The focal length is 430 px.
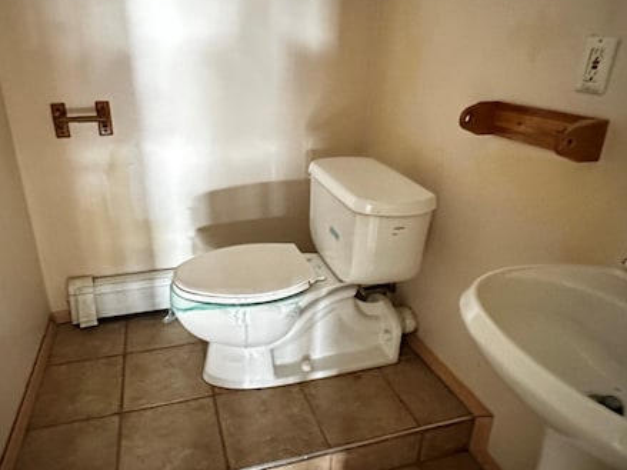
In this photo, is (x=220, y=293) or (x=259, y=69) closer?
(x=220, y=293)

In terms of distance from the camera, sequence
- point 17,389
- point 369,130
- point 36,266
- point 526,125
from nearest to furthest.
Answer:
1. point 526,125
2. point 17,389
3. point 36,266
4. point 369,130

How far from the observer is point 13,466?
115 cm

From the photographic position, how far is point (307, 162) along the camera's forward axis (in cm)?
186

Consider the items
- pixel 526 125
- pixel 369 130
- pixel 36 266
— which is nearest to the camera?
pixel 526 125

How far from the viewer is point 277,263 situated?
4.76ft

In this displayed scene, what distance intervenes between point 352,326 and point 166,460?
2.49 feet

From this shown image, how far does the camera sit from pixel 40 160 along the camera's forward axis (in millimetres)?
1488

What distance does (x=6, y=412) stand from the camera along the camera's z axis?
1.17 metres

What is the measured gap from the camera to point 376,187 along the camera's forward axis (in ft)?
4.51

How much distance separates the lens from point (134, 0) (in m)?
1.39

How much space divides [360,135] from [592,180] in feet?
3.35

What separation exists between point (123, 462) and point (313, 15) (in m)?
1.64

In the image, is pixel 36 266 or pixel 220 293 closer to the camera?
pixel 220 293

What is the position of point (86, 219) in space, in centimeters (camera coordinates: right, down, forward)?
(-91, -6, 163)

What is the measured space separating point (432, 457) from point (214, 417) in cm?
71

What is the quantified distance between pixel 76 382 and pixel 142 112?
1011mm

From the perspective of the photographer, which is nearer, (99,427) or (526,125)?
(526,125)

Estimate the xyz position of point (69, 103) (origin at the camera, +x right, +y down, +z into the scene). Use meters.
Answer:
(-0.89, -0.48, 1.45)

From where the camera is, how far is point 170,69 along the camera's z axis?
59.4 inches

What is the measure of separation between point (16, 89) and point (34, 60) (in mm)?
121

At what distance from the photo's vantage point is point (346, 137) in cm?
187

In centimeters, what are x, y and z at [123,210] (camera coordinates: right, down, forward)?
(-77, -10, 167)
